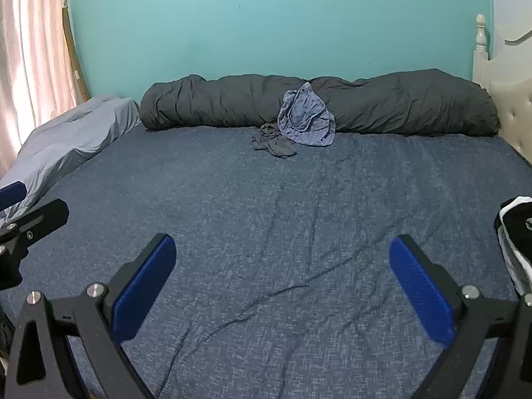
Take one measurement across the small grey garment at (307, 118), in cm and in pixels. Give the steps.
Actual size ≈ 21.6 cm
Edges: (284, 136), (325, 105)
Size in pixels = sqrt((325 - 284)^2 + (136 - 105)^2) = 51 px
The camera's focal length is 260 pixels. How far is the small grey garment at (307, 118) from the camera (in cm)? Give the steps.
Distance from the camera = focal length * actual size / size in pixels = 260 * 21.6 / 51 = 110.1 cm
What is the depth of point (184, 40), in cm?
129.5
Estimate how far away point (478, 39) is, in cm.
91.9
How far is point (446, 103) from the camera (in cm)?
87.7
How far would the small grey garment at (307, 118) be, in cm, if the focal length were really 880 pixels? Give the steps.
Distance from the camera = focal length * actual size / size in pixels = 880 * 21.6 / 51 = 372.7 cm
